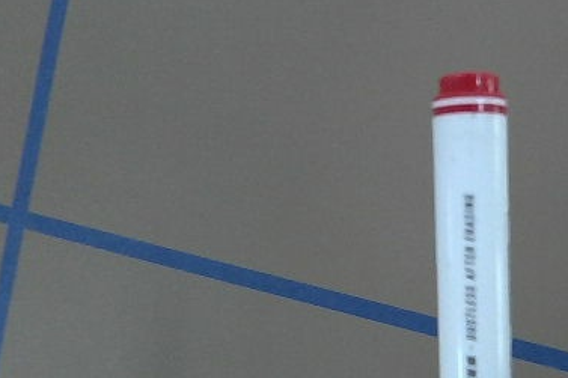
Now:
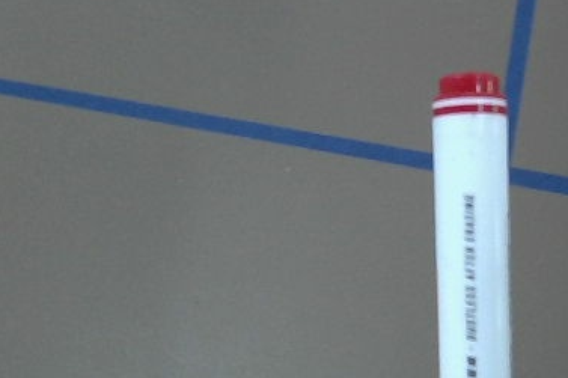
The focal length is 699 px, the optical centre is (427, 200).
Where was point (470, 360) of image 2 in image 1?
moved
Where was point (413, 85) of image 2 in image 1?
out of view
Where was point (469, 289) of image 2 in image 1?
moved
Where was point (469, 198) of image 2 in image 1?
moved
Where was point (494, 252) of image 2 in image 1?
moved
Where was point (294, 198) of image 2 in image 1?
out of view
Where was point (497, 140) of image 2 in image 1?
moved
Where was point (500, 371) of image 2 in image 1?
moved
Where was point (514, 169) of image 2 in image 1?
[37, 215]
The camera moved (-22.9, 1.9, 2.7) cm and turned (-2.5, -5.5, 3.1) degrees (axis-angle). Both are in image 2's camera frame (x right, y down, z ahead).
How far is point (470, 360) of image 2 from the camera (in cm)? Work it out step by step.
In image 1: it moved, so can't triangulate
Depth ≈ 12.9 cm
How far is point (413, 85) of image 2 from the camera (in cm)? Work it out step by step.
In image 1: out of view, so can't triangulate
Depth ≈ 39.3 cm
